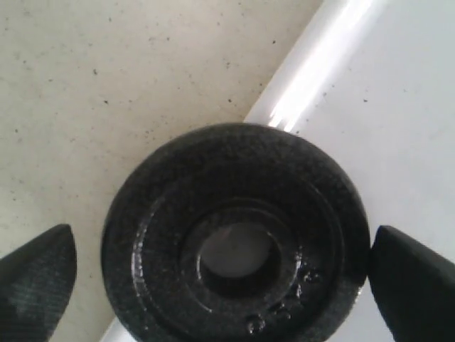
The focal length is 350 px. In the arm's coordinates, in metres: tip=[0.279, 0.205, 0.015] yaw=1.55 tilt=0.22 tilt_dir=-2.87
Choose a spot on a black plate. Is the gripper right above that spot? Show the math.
Black plate: pixel (234, 243)
Spot straight below the gripper: (225, 240)
Gap right in the image ≈ 0.003 m
Gap up in the image ≈ -0.002 m
Image right, in the arm's axes = (cos(yaw), sin(yaw)) = (cos(1.55), sin(1.55)) = (0.021, 1.000)
Image up, in the arm's axes = (-sin(yaw), cos(yaw)) = (-1.000, 0.021)
Move = gap right * image right + gap up * image up = 0.003 * (0.021, 1.000) + (-0.002) * (-1.000, 0.021) = (0.002, 0.003) m
Target = tip + move = (0.279, 0.205) + (0.002, 0.003) = (0.281, 0.208) m
Length of the move = sqrt(0.002^2 + 0.003^2) = 0.004 m
Lined up (within 0.02 m)? 0.004 < 0.02, so yes
